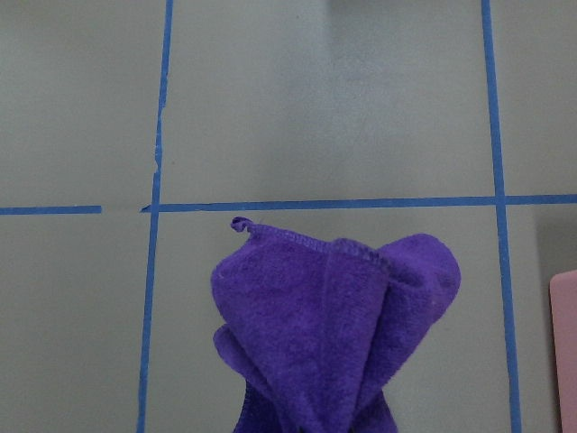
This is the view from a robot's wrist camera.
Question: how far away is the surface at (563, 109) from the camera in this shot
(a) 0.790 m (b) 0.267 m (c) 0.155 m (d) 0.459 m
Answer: (d)

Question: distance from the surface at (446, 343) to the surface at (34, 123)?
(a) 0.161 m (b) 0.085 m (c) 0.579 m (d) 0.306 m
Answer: (c)

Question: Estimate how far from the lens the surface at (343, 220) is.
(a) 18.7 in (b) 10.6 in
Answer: (a)

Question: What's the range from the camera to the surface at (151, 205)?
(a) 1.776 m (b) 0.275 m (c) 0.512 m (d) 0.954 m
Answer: (c)

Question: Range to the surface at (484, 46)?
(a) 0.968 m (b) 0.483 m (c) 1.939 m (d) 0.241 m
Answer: (b)

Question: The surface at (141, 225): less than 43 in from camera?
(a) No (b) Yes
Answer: (b)

